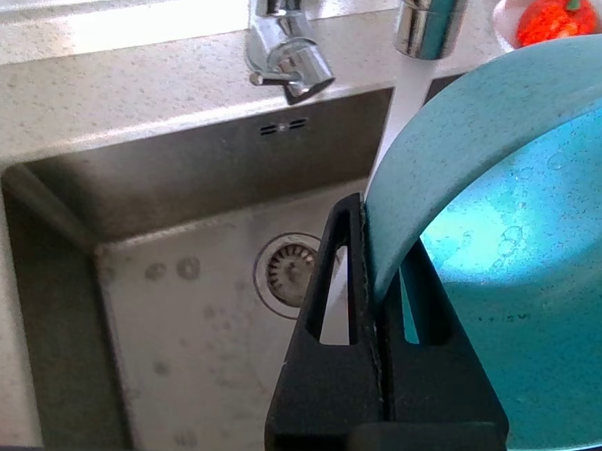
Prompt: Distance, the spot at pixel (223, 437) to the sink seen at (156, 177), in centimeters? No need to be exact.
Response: Looks like 30 cm.

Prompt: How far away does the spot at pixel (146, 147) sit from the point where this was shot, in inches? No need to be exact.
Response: Approximately 17 in.

